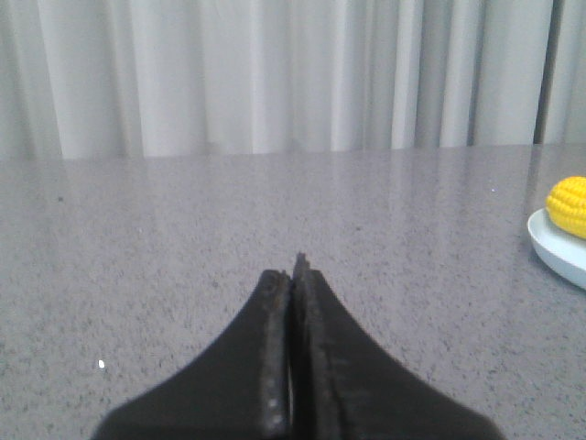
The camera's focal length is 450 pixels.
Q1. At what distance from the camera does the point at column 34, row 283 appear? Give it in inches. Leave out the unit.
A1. 13.7

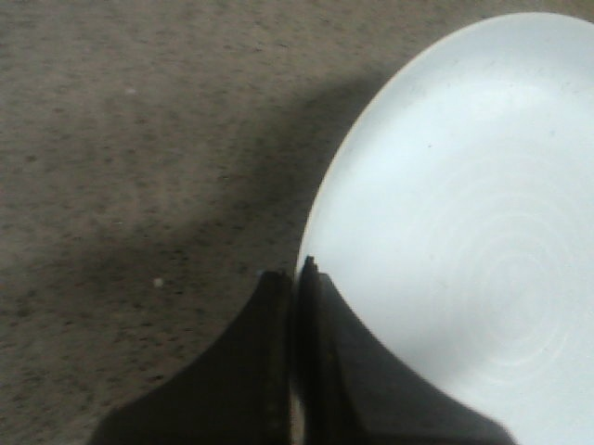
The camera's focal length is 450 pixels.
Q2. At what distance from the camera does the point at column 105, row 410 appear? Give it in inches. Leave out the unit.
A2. 7.4

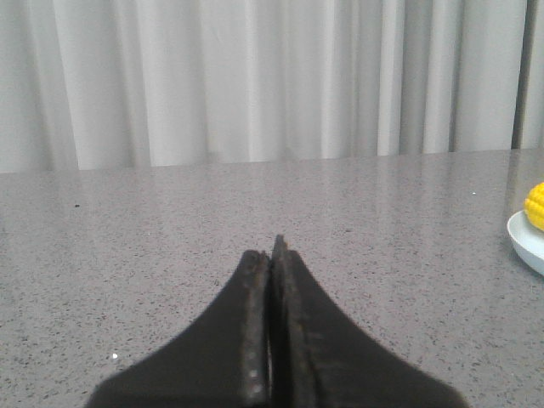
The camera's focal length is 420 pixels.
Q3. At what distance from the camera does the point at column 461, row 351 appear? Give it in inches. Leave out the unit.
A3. 10.0

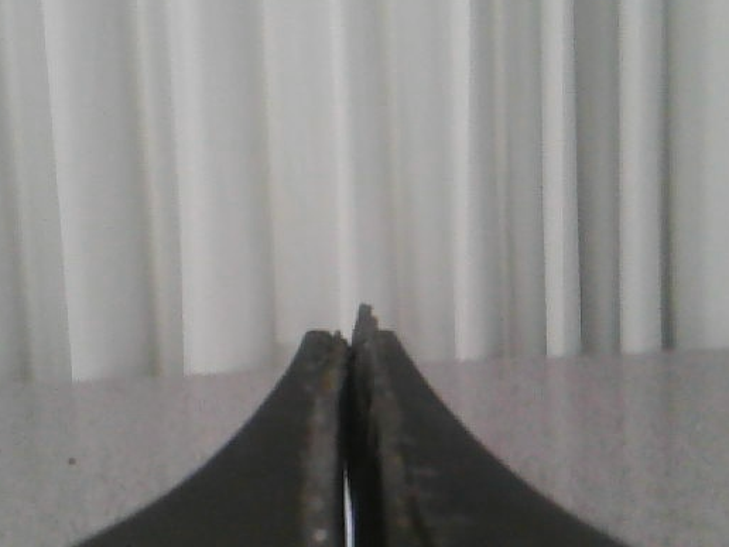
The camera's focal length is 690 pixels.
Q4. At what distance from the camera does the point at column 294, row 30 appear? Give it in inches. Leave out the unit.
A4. 29.1

